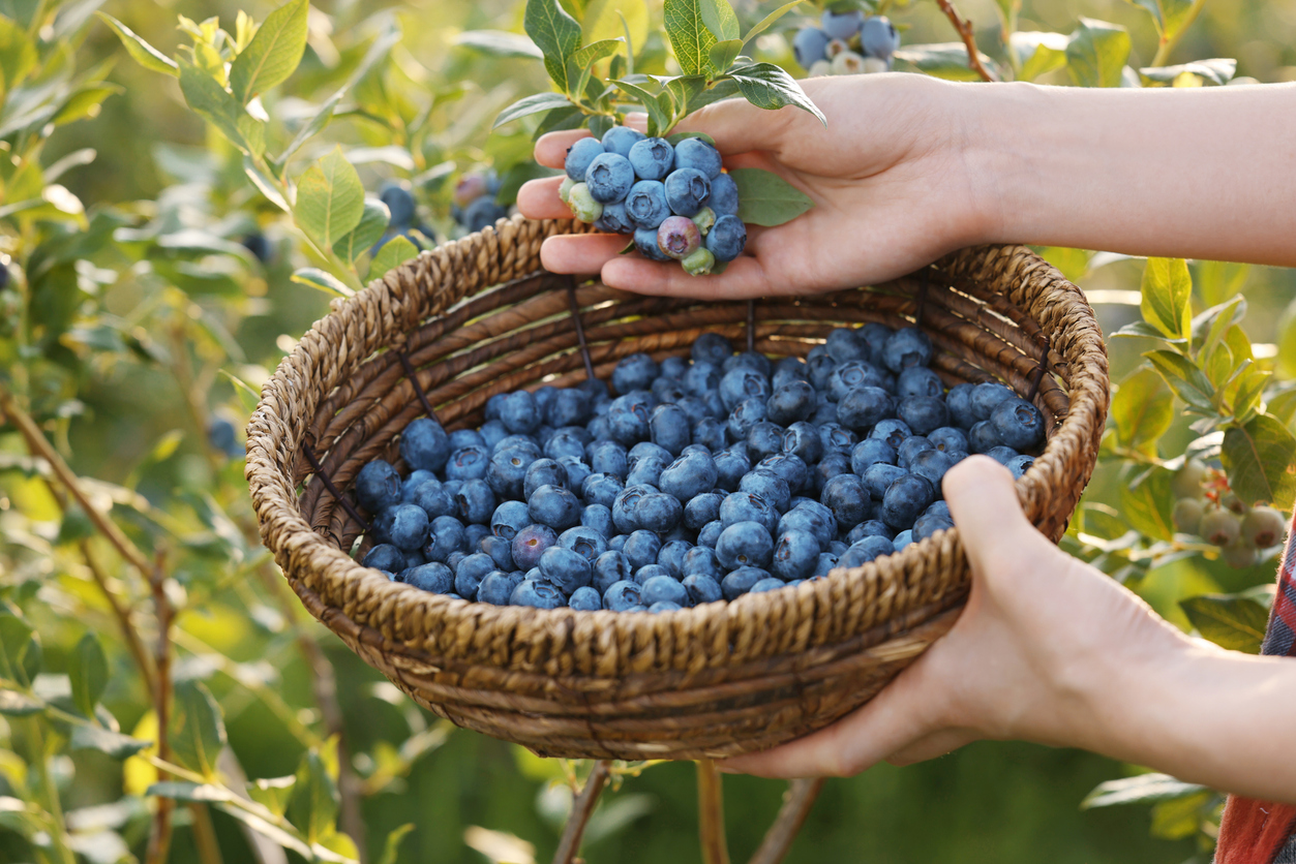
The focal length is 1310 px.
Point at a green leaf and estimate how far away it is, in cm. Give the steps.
Pixel: (1138, 792)
Opposite edges: (1080, 802), (1204, 787)
Apparent size = sqrt((1204 - 1080)**2 + (802 - 787)**2) = 125 px
Real size ~ 5.5 cm
Depth = focal length * real size / apparent size = 1310 * 5.5 / 125 = 57.6 cm
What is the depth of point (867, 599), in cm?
39.3
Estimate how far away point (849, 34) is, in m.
0.599
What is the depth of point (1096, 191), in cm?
52.5
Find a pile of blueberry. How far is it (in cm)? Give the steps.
Pixel: (687, 474)
Opposite edges: (375, 531), (1040, 418)
Apparent size = sqrt((1040 - 375)**2 + (531 - 418)**2) = 675 px
Real size ~ 27.4 cm
Depth = focal length * real size / apparent size = 1310 * 27.4 / 675 = 53.2 cm
